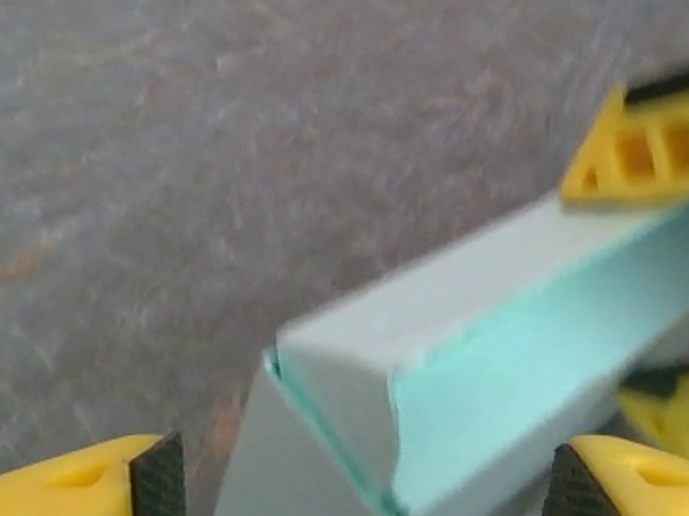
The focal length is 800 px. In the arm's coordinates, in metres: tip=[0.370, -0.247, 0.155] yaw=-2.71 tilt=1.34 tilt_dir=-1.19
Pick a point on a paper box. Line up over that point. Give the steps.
Paper box: at (411, 404)
Where the gripper would land: below the picture
Gap right in the picture ≈ 0.015 m
Gap up in the picture ≈ 0.035 m
Picture right, in the arm's axes = (cos(yaw), sin(yaw)) = (cos(-2.71), sin(-2.71)) = (-0.908, -0.418)
Picture up, in the arm's axes = (-sin(yaw), cos(yaw)) = (0.418, -0.908)
Move = gap right * picture right + gap up * picture up = 0.015 * (-0.908, -0.418) + 0.035 * (0.418, -0.908) = (0.001, -0.038) m
New position = tip + move = (0.370, -0.247) + (0.001, -0.038) = (0.371, -0.285) m
Distance to move = sqrt(0.001^2 + (-0.038)^2) = 0.038 m
Lined up already (within 0.02 m)? 0.038 >= 0.02, so no
